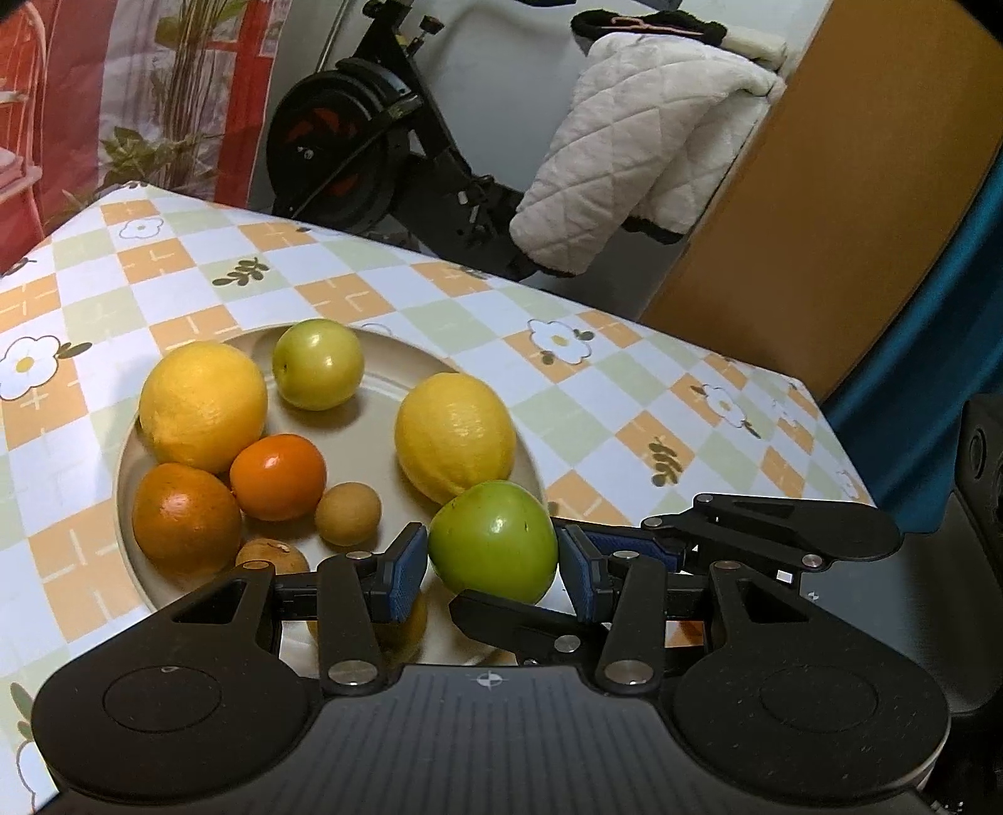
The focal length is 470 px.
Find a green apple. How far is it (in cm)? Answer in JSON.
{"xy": [318, 363], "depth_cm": 20.7}
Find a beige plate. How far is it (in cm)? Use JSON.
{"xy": [353, 434], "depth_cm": 23.0}
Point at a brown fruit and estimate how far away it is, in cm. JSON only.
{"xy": [186, 519], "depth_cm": 13.5}
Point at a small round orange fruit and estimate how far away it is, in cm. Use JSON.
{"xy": [276, 476], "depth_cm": 16.4}
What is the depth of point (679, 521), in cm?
15.8
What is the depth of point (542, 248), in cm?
73.8
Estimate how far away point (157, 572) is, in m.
0.137
